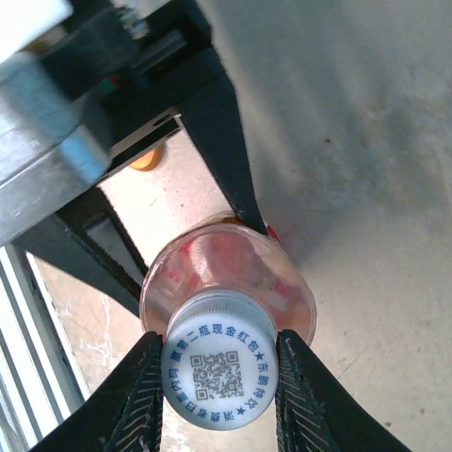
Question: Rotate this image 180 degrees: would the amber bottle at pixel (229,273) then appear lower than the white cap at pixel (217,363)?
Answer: yes

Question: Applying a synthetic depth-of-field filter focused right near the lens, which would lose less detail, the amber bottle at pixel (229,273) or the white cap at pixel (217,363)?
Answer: the white cap

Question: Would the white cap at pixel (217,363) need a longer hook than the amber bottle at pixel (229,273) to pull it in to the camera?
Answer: no

